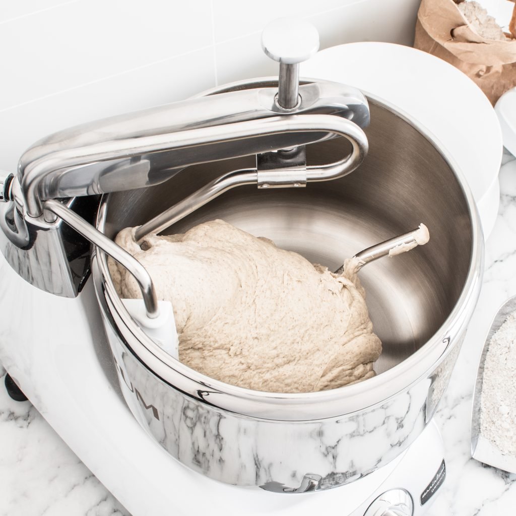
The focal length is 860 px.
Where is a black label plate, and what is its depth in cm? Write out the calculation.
Pixel: (434, 484)
Endpoints: (422, 504), (446, 465)
Size in pixels = √((446 - 422)² + (504 - 465)²) = 46 px
True size ≈ 3.5 cm
Depth = focal length × true size / size in pixels = 860 × 3.5 / 46 = 65.4 cm
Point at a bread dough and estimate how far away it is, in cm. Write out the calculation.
Pixel: (256, 309)
Endpoints: (115, 241), (373, 361)
Size in pixels = √((373 - 115)² + (361 - 241)²) = 285 px
True size ≈ 20.3 cm
Depth = focal length × true size / size in pixels = 860 × 20.3 / 285 = 61.3 cm
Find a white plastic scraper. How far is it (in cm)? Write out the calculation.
Pixel: (156, 324)
Endpoints: (132, 299), (178, 359)
Size in pixels = √((178 - 132)² + (359 - 299)²) = 76 px
True size ≈ 4.7 cm
Depth = focal length × true size / size in pixels = 860 × 4.7 / 76 = 53.2 cm
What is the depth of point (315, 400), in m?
0.49
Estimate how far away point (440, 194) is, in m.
0.62
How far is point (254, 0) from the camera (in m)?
0.72
